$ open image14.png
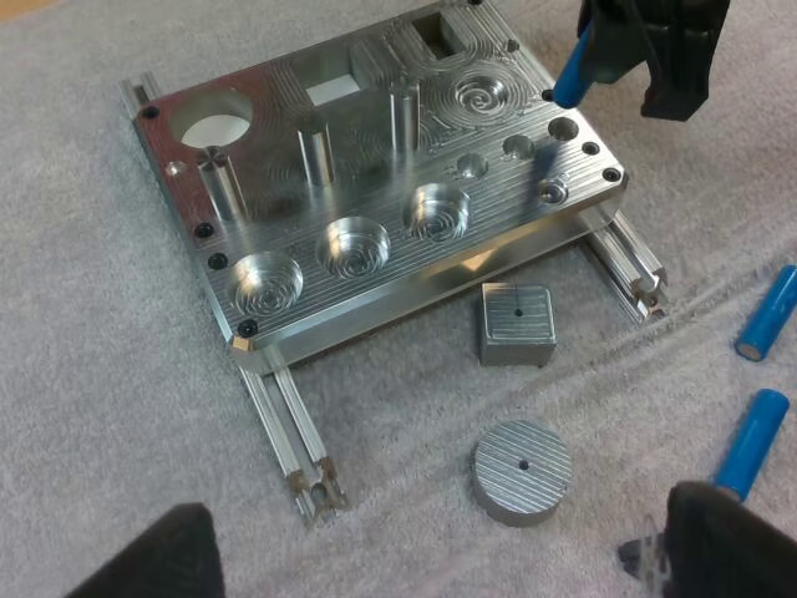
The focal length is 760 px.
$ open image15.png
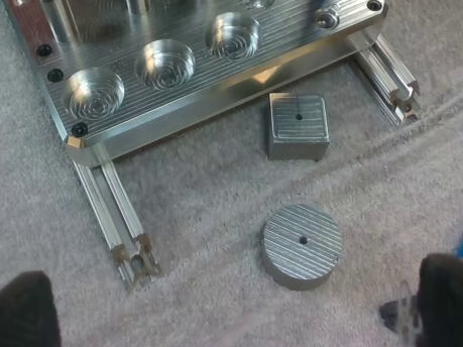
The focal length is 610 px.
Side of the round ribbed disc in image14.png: right.
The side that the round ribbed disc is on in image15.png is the right.
